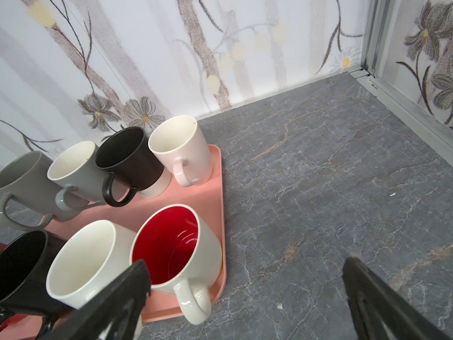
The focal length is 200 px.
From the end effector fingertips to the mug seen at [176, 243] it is 22 cm.
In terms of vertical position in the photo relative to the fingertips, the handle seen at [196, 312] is further down.
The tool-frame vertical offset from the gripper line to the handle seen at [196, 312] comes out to 12 cm down.
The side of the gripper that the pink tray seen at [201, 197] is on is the left.
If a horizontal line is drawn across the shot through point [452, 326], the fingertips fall above it.
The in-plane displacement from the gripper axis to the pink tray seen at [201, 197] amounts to 7 cm to the left and 12 cm down.
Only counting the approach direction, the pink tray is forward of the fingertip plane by 22 cm.
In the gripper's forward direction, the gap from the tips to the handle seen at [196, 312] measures 5 cm.
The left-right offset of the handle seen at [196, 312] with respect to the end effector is 5 cm to the left.
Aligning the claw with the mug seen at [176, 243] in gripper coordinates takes 9 cm to the left and 14 cm down.
